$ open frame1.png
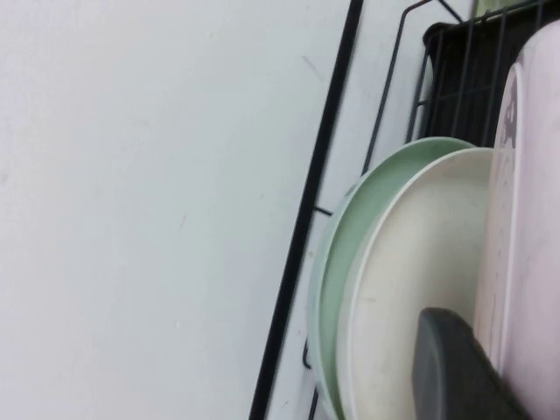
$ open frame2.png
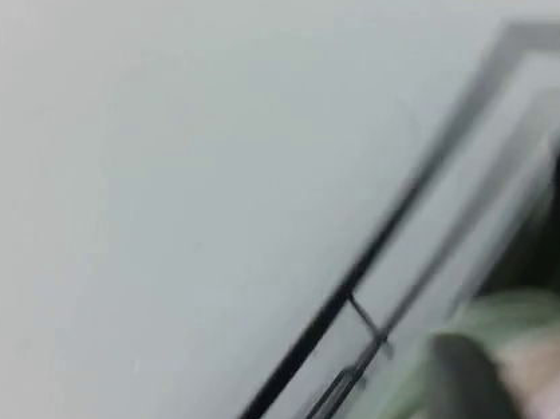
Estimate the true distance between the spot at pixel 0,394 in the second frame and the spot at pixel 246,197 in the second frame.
Around 15.8 centimetres.
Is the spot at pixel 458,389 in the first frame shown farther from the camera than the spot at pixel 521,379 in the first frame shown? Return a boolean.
False
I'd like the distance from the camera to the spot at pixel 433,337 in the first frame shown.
The camera is 9.9 centimetres from the spot at pixel 433,337 in the first frame shown.
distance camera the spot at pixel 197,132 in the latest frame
Maybe 41.1 centimetres.
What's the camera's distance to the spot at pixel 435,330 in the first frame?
It's about 10.0 centimetres away.
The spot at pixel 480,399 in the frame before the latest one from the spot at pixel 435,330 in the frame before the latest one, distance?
Looks like 2.3 centimetres.
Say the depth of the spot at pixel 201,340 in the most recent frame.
The spot at pixel 201,340 in the most recent frame sits about 43.7 centimetres away.
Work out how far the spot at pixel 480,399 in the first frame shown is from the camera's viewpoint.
It's about 7.8 centimetres away.
